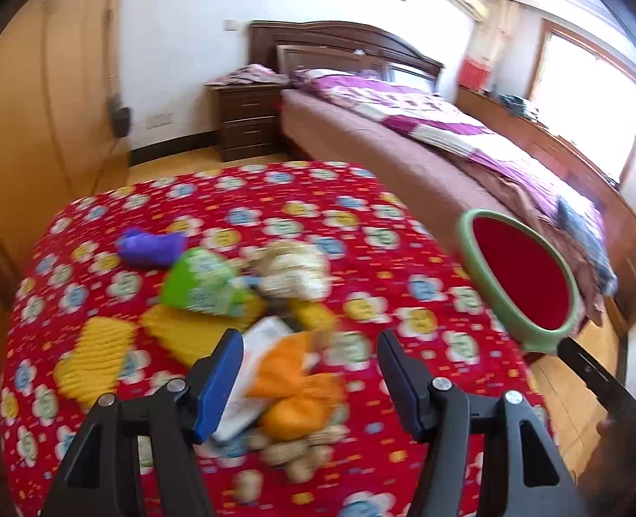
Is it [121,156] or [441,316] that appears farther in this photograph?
[121,156]

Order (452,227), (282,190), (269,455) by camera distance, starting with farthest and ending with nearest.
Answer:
1. (452,227)
2. (282,190)
3. (269,455)

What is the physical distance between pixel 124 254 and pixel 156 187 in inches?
6.38

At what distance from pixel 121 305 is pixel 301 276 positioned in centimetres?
17.9

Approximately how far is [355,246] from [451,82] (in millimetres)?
3376

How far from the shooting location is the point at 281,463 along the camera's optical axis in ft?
0.417

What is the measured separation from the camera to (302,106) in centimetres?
128.1

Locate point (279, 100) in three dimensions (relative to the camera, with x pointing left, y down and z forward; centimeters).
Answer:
(24.5, -102.6, 145.2)

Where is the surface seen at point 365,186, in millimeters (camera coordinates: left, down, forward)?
(-74, -113, 392)

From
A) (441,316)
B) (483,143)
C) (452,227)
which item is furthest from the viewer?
(483,143)

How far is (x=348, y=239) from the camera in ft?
0.977

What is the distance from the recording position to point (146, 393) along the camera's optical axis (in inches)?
5.77

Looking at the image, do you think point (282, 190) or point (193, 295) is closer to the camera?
point (193, 295)

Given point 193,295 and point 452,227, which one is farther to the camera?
point 452,227

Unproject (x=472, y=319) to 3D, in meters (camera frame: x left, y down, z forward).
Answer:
(-0.161, 0.062, 0.232)

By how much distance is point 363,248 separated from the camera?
29.0cm

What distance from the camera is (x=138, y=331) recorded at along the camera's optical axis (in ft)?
0.591

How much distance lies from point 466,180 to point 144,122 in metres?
1.929

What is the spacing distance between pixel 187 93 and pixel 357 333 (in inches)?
75.12

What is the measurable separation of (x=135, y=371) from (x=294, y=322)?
0.140 metres

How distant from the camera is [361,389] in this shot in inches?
6.98

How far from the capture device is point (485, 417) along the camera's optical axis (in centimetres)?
5.8

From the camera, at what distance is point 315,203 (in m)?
0.340
